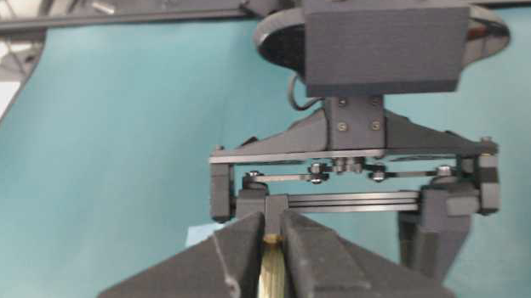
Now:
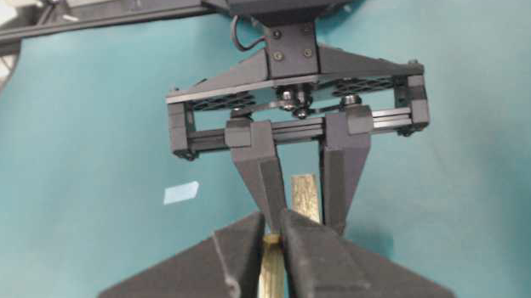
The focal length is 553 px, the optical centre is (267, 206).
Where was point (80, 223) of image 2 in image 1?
[99, 254]
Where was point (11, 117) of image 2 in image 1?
[32, 119]
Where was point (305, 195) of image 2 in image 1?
hidden
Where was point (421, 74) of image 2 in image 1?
[495, 154]
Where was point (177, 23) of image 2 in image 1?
[214, 27]
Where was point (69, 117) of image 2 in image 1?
[93, 126]
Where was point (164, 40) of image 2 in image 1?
[199, 46]
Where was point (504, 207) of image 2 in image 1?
out of view
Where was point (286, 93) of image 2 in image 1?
[339, 167]
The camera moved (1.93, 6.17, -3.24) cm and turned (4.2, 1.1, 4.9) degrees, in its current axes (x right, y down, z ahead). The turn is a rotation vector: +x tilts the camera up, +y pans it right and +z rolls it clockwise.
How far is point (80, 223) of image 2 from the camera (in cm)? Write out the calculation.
Same point in image 1: (99, 254)
Lens distortion: small
With the camera's turn undone = (99, 254) rotated by (-4.2, -1.1, -4.9) degrees = (92, 310)
Shift in y = 310 - 223 = 87 px
Pixels from centre = 310 - 206 = 104 px
Depth = (focal length * move down - pixels from centre * move ahead) / shift = (553 * 6.17 - 104 * (-3.24)) / 87 = (3412.01 - (-336.96)) / 87 = 3748.97 / 87 = 43.1 cm
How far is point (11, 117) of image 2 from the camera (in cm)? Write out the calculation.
Same point in image 1: (32, 119)
Lens distortion: small
With the camera's turn undone = (32, 119) rotated by (-4.2, -1.1, -4.9) degrees = (16, 180)
Shift in y = 180 - 117 = 63 px
Pixels from centre = 180 - 206 = -26 px
Depth = (focal length * move down - pixels from centre * move ahead) / shift = (553 * 6.17 - (-26) * (-3.24)) / 63 = (3412.01 - 84.24) / 63 = 3327.77 / 63 = 52.8 cm
